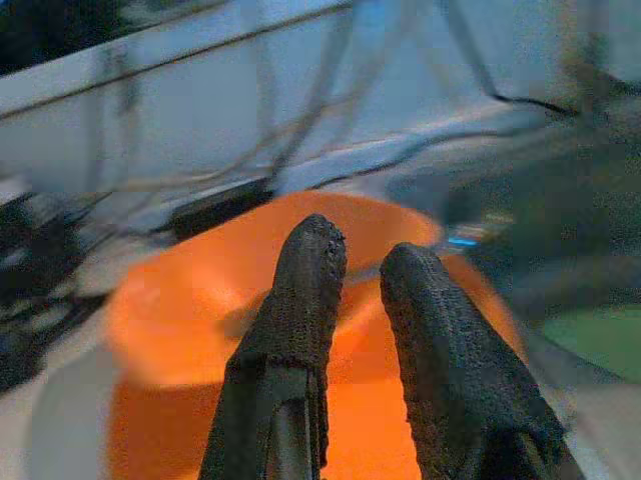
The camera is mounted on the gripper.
Q1. Please determine how far apart the point at (601, 100) and the point at (272, 369) are. Use centimetres. Answer in JSON.
A1. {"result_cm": 53.4}

Q2. Estimate the distance between the camera and the point at (601, 100). Use centimetres. Answer in JSON.
A2. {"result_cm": 44.9}

Q3. does the point at (272, 369) exceed 3 cm in distance from the camera
Answer in JSON.
A3. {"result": true}

